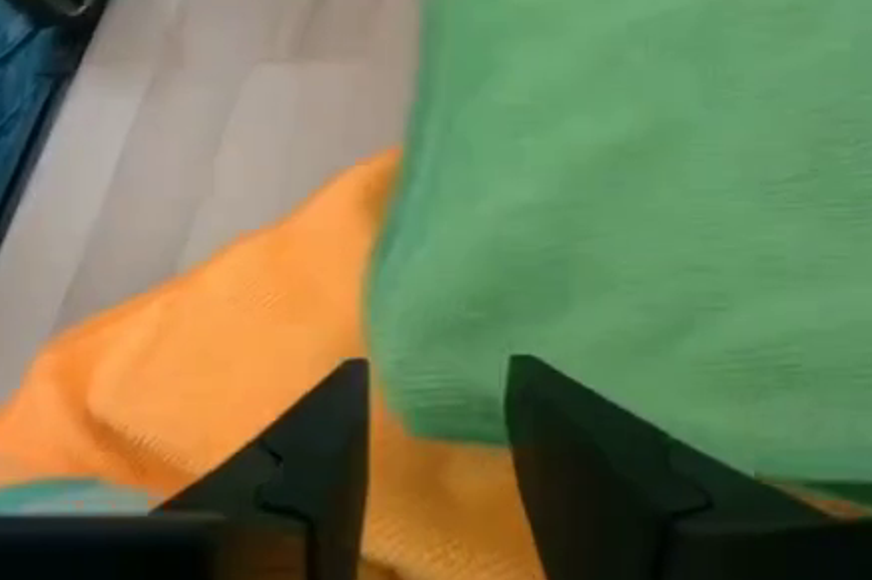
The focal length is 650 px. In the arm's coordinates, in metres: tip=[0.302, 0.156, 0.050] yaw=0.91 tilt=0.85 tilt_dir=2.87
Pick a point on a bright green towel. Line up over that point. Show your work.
Bright green towel: at (701, 218)
Where the gripper would land: (476, 410)
Gap right in the picture ≈ 0.049 m
Gap up in the picture ≈ 0.042 m
Picture right, in the arm's axes = (cos(yaw), sin(yaw)) = (cos(0.91), sin(0.91)) = (0.614, 0.790)
Picture up, in the arm's axes = (-sin(yaw), cos(yaw)) = (-0.790, 0.614)
Move = gap right * picture right + gap up * picture up = 0.049 * (0.614, 0.790) + 0.042 * (-0.790, 0.614) = (-0.003, 0.064) m
New position = tip + move = (0.302, 0.156) + (-0.003, 0.064) = (0.299, 0.220) m
Length of the move = sqrt((-0.003)^2 + 0.064^2) = 0.064 m
Lined up before moving (within 0.02 m)? 0.064 >= 0.02, so no
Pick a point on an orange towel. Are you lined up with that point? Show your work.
Orange towel: at (164, 381)
Where the gripper would land: (476, 410)
Gap right in the picture ≈ -0.097 m
Gap up in the picture ≈ 0.019 m
Picture right, in the arm's axes = (cos(yaw), sin(yaw)) = (cos(0.91), sin(0.91)) = (0.614, 0.790)
Picture up, in the arm's axes = (-sin(yaw), cos(yaw)) = (-0.790, 0.614)
Move = gap right * picture right + gap up * picture up = -0.097 * (0.614, 0.790) + 0.019 * (-0.790, 0.614) = (-0.075, -0.065) m
New position = tip + move = (0.302, 0.156) + (-0.075, -0.065) = (0.227, 0.091) m
Length of the move = sqrt((-0.075)^2 + (-0.065)^2) = 0.099 m
Lined up (within 0.02 m)? 0.099 >= 0.02, so no
